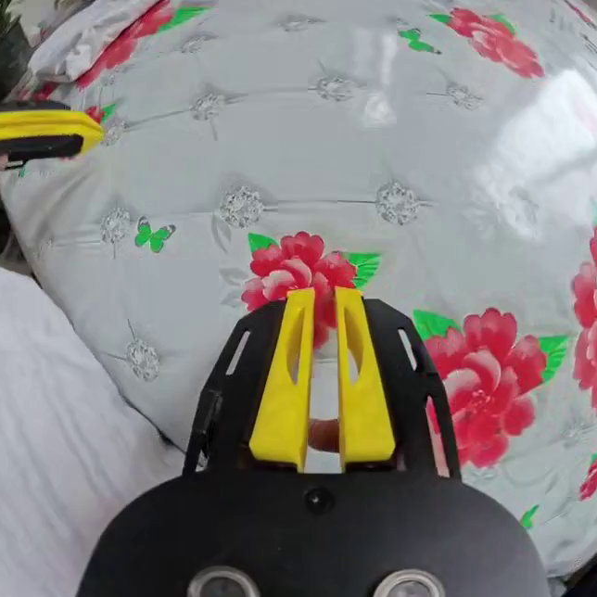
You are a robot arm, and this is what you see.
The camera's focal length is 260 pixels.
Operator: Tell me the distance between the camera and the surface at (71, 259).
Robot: Roughly 19.2 cm from the viewpoint.
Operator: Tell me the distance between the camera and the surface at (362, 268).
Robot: Roughly 17.4 cm from the viewpoint.
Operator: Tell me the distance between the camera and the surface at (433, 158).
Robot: Roughly 17.4 cm from the viewpoint.
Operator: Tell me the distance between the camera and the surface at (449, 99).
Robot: Roughly 17.6 cm from the viewpoint.
